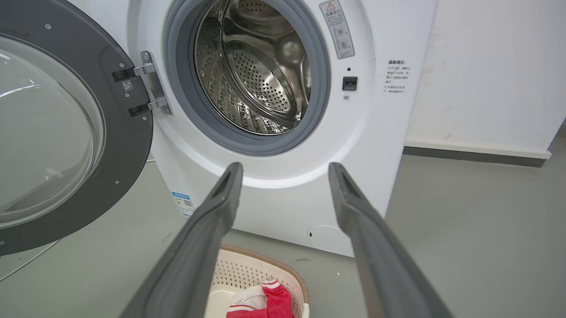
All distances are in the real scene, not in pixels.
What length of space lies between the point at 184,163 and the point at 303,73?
464 mm

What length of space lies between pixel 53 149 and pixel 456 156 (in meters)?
1.282

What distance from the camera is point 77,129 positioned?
387 millimetres

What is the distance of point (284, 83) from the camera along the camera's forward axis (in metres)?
0.780

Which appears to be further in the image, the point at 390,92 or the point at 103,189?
the point at 103,189

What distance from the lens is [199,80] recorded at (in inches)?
20.74

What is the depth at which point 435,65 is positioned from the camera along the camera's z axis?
780 mm

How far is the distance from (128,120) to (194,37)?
224 mm

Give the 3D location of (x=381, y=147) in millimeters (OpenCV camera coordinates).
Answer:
(176, -17, 378)

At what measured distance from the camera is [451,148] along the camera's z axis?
0.893 meters

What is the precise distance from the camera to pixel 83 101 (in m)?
0.384

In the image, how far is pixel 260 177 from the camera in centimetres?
53.9

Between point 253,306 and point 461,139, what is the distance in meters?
0.991

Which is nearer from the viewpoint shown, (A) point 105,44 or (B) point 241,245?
(A) point 105,44

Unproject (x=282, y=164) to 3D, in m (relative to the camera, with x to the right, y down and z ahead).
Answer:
(0.004, 0.015, 0.496)

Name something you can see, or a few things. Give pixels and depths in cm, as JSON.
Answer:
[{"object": "small white code sticker", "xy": [128, 86], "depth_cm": 43.4}, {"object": "pale sticker", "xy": [337, 29], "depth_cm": 31.9}, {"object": "washing machine door", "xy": [128, 146], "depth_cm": 46.6}]

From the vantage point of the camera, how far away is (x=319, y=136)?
428mm

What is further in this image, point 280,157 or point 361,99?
point 280,157
